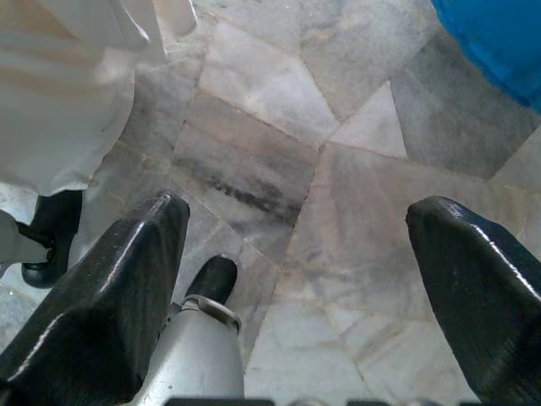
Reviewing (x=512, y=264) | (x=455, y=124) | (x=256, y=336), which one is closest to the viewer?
(x=512, y=264)

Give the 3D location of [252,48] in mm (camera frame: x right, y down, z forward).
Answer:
(-40, -315, 704)

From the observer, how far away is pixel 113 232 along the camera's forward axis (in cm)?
7.3

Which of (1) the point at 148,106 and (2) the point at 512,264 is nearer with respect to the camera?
(2) the point at 512,264

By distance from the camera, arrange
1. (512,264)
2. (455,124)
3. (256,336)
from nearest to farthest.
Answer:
(512,264) → (256,336) → (455,124)

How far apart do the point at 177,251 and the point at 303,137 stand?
2.073 feet

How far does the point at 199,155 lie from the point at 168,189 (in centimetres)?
9.0

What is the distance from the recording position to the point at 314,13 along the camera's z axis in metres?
0.730

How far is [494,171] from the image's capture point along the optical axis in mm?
767

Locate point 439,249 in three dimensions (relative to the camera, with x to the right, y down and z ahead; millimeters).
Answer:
(42, 12, 84)

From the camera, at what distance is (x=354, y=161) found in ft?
2.348

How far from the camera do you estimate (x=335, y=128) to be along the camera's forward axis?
0.715 m

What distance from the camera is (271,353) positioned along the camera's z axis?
65.9 cm

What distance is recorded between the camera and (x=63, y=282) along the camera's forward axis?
0.200 ft

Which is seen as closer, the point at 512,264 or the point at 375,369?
the point at 512,264

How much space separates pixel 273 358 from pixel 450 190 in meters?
0.514

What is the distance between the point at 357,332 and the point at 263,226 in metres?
0.289

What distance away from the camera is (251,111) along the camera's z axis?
691 millimetres

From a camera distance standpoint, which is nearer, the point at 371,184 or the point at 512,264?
the point at 512,264

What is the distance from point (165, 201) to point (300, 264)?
24.07 inches

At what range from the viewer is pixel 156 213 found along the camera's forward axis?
0.268 ft

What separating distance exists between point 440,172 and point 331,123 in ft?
0.873

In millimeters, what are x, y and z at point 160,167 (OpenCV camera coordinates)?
(-214, -64, 654)
